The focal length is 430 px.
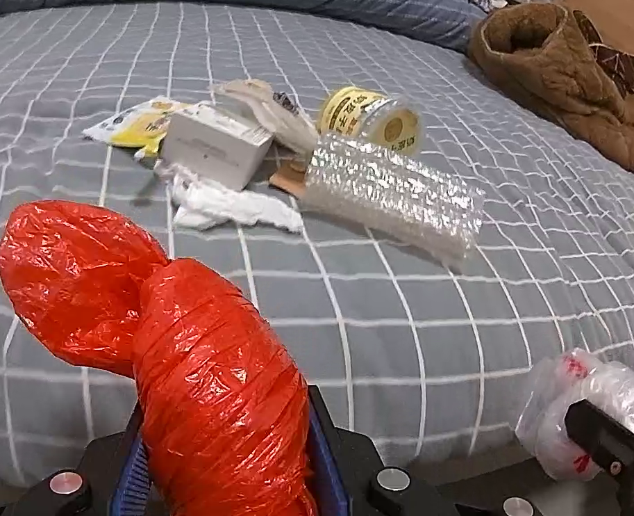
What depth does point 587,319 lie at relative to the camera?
1.115 feet

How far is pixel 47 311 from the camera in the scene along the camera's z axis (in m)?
0.091

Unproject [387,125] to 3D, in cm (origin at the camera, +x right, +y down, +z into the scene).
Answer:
(6.3, -11.1, 34.6)

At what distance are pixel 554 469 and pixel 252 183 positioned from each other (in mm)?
293

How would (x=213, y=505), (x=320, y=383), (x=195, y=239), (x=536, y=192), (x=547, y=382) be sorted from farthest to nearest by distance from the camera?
(x=536, y=192) → (x=195, y=239) → (x=320, y=383) → (x=547, y=382) → (x=213, y=505)

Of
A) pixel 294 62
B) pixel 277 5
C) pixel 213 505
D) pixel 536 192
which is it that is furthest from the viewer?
pixel 277 5

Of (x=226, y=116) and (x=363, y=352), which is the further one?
(x=226, y=116)

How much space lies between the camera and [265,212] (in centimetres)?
30.6

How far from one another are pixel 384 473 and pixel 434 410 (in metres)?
0.190

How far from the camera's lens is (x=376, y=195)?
31.0 centimetres

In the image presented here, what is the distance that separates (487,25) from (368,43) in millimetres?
278

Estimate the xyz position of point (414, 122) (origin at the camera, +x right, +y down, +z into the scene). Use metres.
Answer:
(0.092, -0.121, 0.368)

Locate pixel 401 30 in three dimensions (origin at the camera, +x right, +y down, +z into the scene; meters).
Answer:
(0.239, -0.573, 0.966)

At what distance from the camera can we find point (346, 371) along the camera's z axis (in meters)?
0.239

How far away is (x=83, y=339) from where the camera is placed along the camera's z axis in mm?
94

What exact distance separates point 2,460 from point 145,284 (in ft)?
0.585

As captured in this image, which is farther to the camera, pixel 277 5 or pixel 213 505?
pixel 277 5

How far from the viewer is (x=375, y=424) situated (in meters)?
0.236

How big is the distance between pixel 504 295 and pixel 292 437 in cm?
26.9

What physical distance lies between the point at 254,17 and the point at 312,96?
0.444 metres

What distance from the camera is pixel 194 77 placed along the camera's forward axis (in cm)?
48.3

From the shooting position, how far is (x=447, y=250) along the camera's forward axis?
309mm
